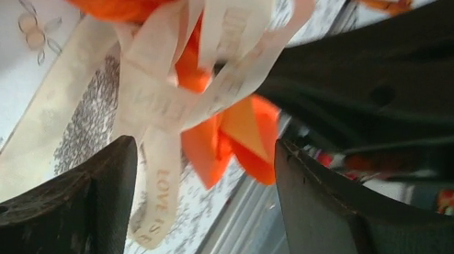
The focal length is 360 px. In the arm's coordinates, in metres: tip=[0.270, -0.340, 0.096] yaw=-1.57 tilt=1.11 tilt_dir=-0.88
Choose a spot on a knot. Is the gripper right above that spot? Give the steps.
Knot: at (158, 94)
Spot straight below the gripper: (76, 112)
Error right in the image: about 0.017 m
Error up in the image: about 0.013 m
Image right, in the arm's axes = (cos(yaw), sin(yaw)) = (cos(-1.57), sin(-1.57)) = (0.001, -1.000)
Image up, in the arm's axes = (-sin(yaw), cos(yaw)) = (1.000, 0.001)
Move = error right * image right + error up * image up = 0.017 * (0.001, -1.000) + 0.013 * (1.000, 0.001) = (0.013, -0.017) m
New position = tip + move = (0.270, -0.340) + (0.013, -0.017) = (0.283, -0.357) m
Distance to move = sqrt(0.013^2 + (-0.017)^2) = 0.021 m
Lined up (within 0.02 m)? 0.021 >= 0.02, so no
